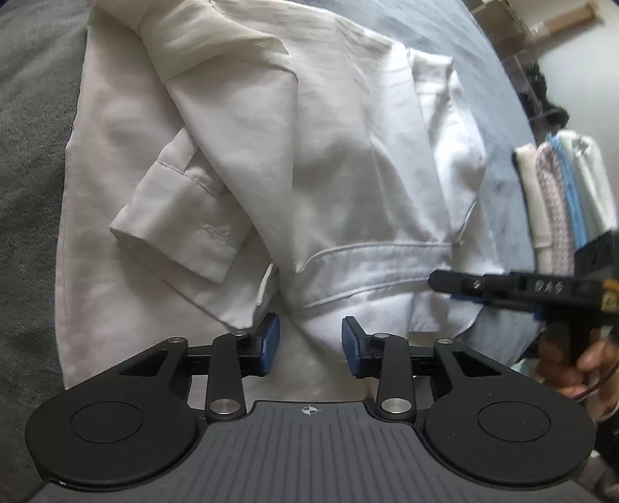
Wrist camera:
Q: depth of pixel (223,387)
I need it in centimetres. Round it. Format: JSON
A: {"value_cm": 7}
Q: camera to pixel (431,195) distance pls
I need it in centimetres. Round it. Format: JSON
A: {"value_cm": 21}
Q: Depth ordering question: pixel (447,422) in front of pixel (424,58) relative to the camera? Format: JSON
A: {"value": true}
Q: Where along the depth axis is pixel (221,475), counting from the camera (centimetres)? Round it. Format: JSON
A: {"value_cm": 4}
Q: how far away is pixel (431,195) from pixel (424,58)
I need it in centimetres. Round it. Format: JSON
A: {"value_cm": 18}
Q: For this image, determine the depth of pixel (241,232). I need it in centimetres. Round it. Format: JSON
A: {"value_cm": 16}
